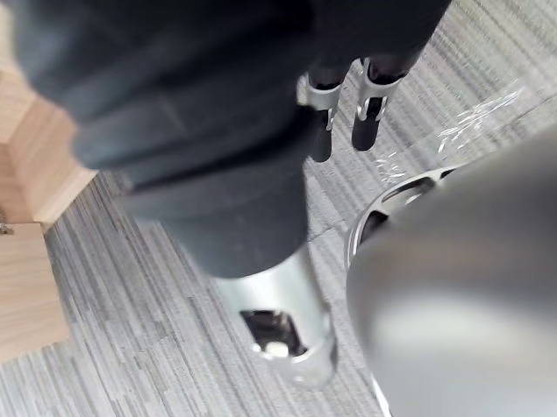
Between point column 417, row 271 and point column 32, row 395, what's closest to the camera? The nearer one is point column 417, row 271.
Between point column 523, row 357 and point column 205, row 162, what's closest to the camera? The nearer one is point column 205, row 162.
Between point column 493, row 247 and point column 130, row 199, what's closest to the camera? The nearer one is point column 130, row 199.
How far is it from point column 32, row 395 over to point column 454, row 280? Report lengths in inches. 61.8 in or so.
